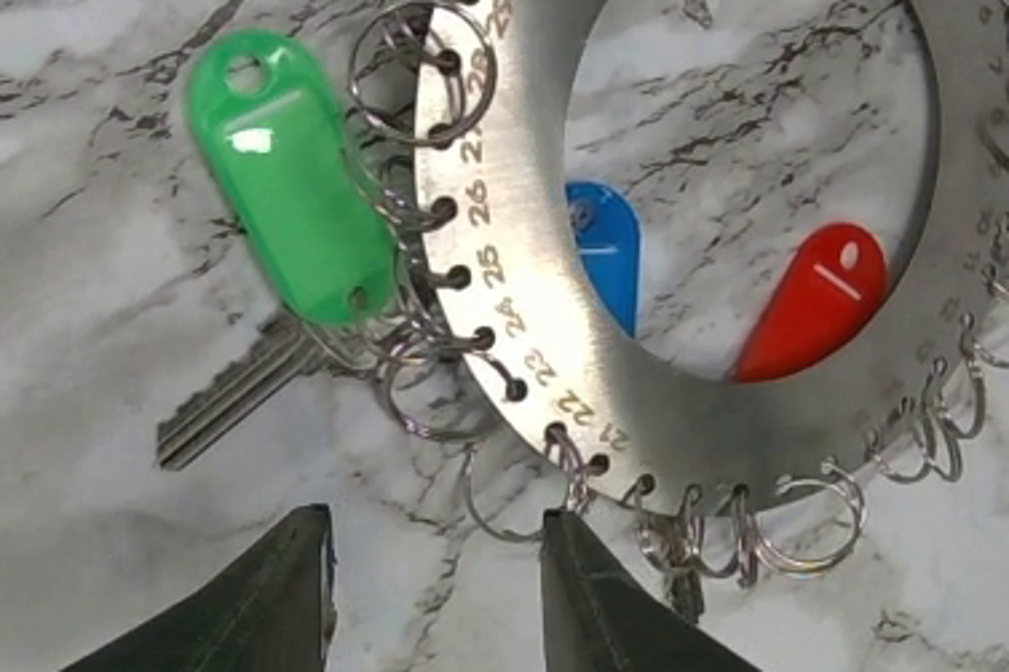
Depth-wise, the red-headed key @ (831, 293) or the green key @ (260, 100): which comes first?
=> The nearer one is the green key.
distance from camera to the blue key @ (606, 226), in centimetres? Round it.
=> Looks like 19 centimetres.
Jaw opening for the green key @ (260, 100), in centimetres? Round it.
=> Approximately 2 centimetres.
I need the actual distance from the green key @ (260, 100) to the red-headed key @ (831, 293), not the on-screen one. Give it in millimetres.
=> That's roughly 119 millimetres.
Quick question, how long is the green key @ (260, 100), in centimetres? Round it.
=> I make the green key @ (260, 100) about 5 centimetres.
